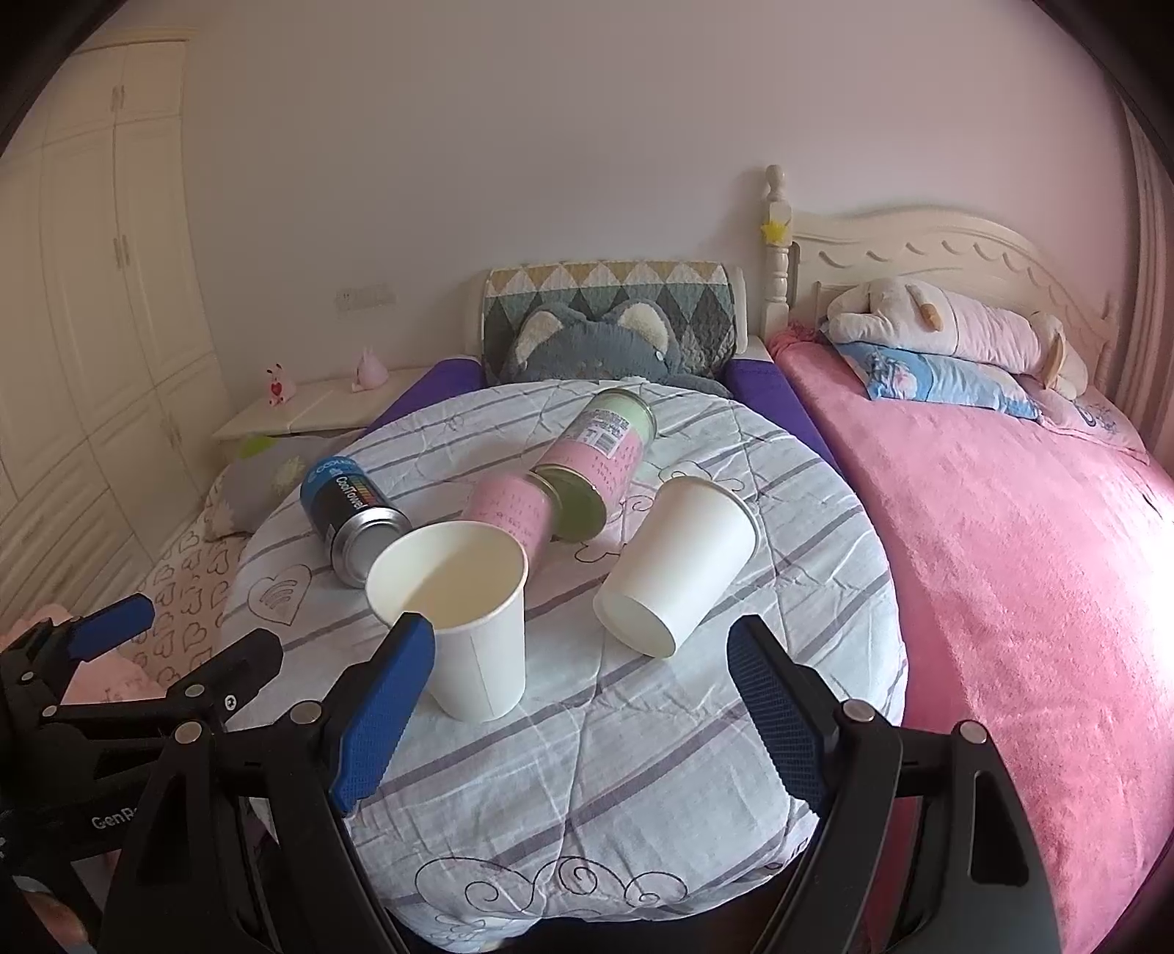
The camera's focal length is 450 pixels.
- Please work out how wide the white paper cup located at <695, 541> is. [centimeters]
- roughly 5.8 cm
